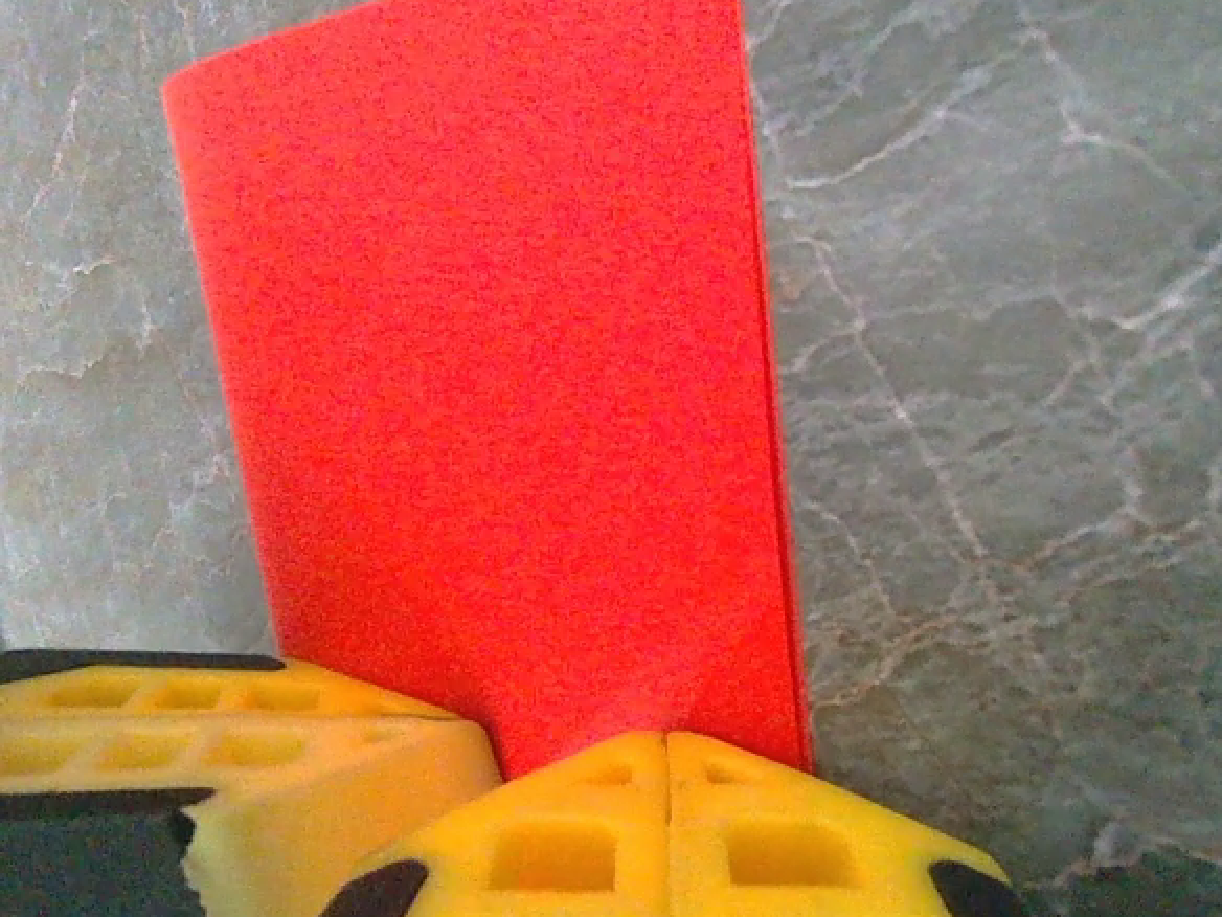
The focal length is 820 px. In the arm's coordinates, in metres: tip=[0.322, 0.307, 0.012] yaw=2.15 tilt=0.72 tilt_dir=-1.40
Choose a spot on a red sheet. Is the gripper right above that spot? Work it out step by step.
Red sheet: at (471, 189)
Where the gripper would land: (681, 772)
Error right in the image ~ -0.031 m
Error up in the image ~ 0.067 m
Image right, in the arm's axes = (cos(yaw), sin(yaw)) = (cos(2.15), sin(2.15)) = (-0.547, 0.837)
Image up, in the arm's axes = (-sin(yaw), cos(yaw)) = (-0.837, -0.547)
Move = error right * image right + error up * image up = -0.031 * (-0.547, 0.837) + 0.067 * (-0.837, -0.547) = (-0.039, -0.063) m
New position = tip + move = (0.322, 0.307) + (-0.039, -0.063) = (0.283, 0.244) m
Length of the move = sqrt((-0.039)**2 + (-0.063)**2) = 0.074 m
Lined up (within 0.02 m)? 0.074 >= 0.02, so no
